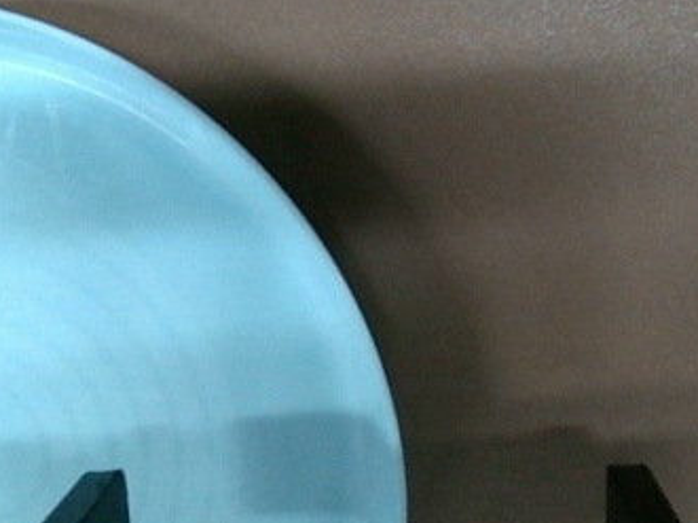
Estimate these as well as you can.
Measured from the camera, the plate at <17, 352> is 0.178 metres away.
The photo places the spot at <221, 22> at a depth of 0.156 metres.
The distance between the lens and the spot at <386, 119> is 0.157 metres.
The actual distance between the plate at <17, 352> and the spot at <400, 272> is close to 0.082 metres.
